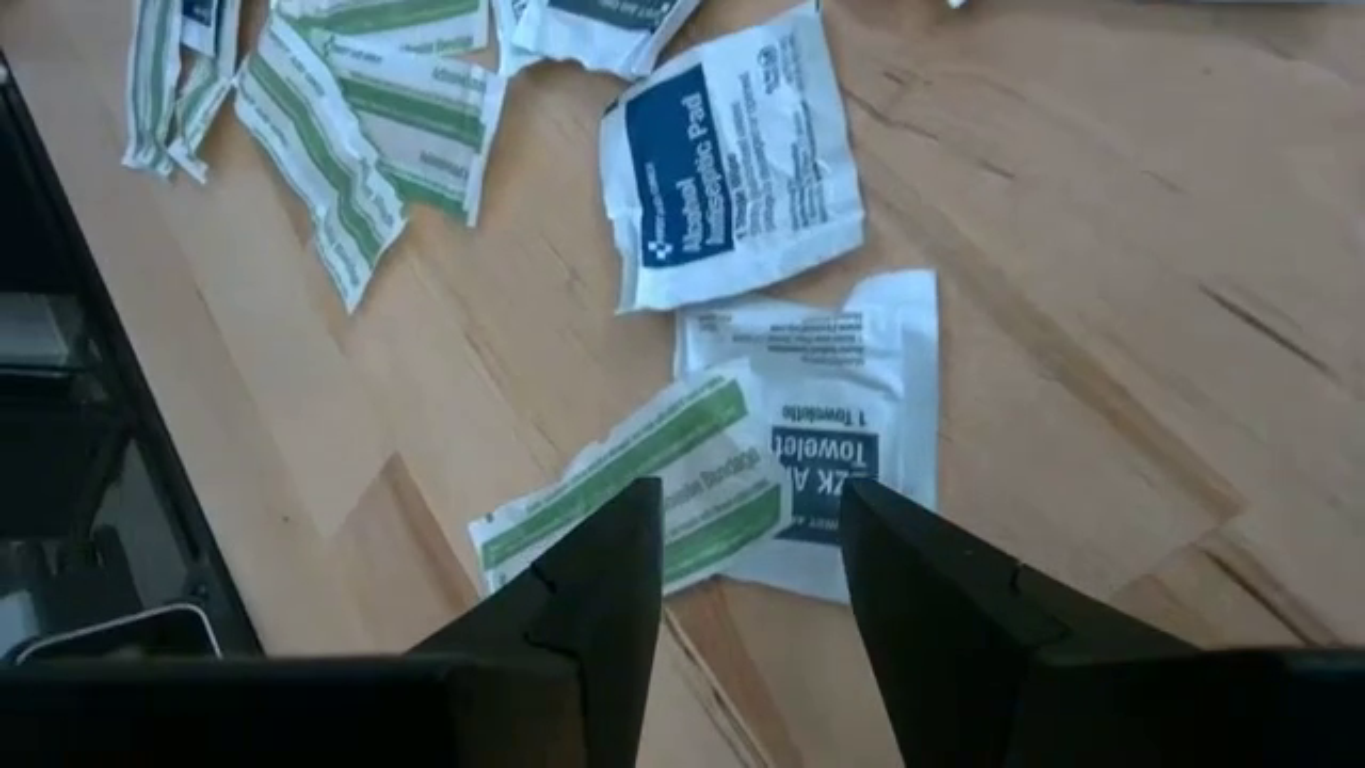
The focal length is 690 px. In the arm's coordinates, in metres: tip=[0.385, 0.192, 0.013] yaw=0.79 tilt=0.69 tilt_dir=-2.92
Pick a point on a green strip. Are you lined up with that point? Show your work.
Green strip: pixel (704, 419)
Spot straight below the gripper: (805, 487)
Error right in the picture: about -0.021 m
Error up in the picture: about 0.011 m
Picture right, in the arm's axes = (cos(yaw), sin(yaw)) = (cos(0.79), sin(0.79)) = (0.704, 0.710)
Picture up, in the arm's axes = (-sin(yaw), cos(yaw)) = (-0.710, 0.704)
Move = error right * picture right + error up * picture up = -0.021 * (0.704, 0.710) + 0.011 * (-0.710, 0.704) = (-0.023, -0.007) m
Goal = tip + move = (0.385, 0.192) + (-0.023, -0.007) = (0.362, 0.185) m
Distance to move = sqrt((-0.023)^2 + (-0.007)^2) = 0.024 m
Lined up (within 0.02 m)? 0.024 >= 0.02, so no
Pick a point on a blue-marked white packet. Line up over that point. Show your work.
Blue-marked white packet: pixel (732, 195)
Spot straight below the gripper: (805, 487)
Error right in the picture: about -0.015 m
Error up in the picture: about 0.053 m
Picture right, in the arm's axes = (cos(yaw), sin(yaw)) = (cos(0.79), sin(0.79)) = (0.704, 0.710)
Picture up, in the arm's axes = (-sin(yaw), cos(yaw)) = (-0.710, 0.704)
Move = error right * picture right + error up * picture up = -0.015 * (0.704, 0.710) + 0.053 * (-0.710, 0.704) = (-0.048, 0.027) m
Goal = tip + move = (0.385, 0.192) + (-0.048, 0.027) = (0.337, 0.219) m
Distance to move = sqrt((-0.048)^2 + 0.027^2) = 0.055 m
Lined up before moving (within 0.02 m)? 0.055 >= 0.02, so no
